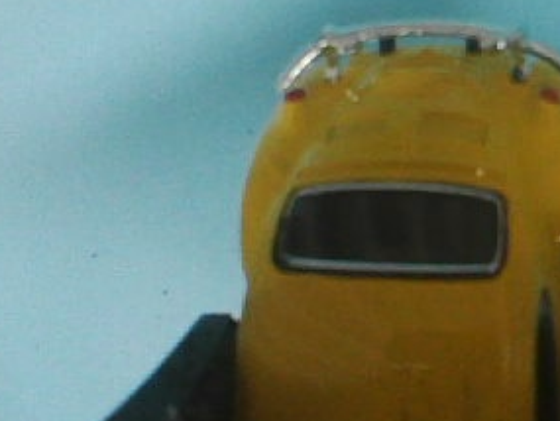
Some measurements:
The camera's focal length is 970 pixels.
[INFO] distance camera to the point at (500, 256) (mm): 102
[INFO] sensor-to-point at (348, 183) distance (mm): 107
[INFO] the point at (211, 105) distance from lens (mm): 216
